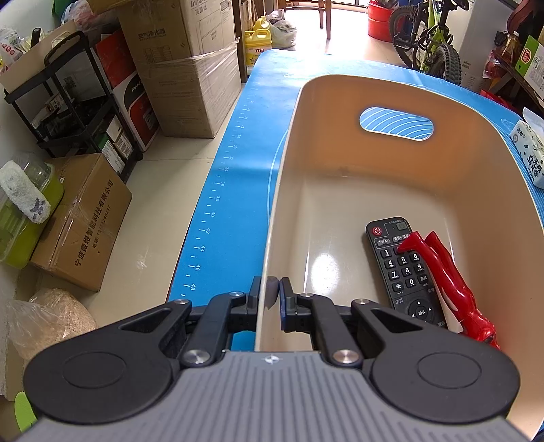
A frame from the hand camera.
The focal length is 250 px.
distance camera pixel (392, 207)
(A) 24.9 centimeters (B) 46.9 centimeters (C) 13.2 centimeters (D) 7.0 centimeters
A

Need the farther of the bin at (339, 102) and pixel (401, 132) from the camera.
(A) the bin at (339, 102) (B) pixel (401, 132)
B

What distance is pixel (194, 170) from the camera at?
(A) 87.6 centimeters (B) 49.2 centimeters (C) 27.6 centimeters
A

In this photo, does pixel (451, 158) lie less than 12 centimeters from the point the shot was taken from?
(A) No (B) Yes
A

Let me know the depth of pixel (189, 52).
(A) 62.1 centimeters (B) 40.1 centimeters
A

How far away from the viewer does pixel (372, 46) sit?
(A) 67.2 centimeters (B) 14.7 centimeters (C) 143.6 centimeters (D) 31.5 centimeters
C

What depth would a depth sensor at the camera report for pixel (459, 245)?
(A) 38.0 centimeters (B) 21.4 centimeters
B

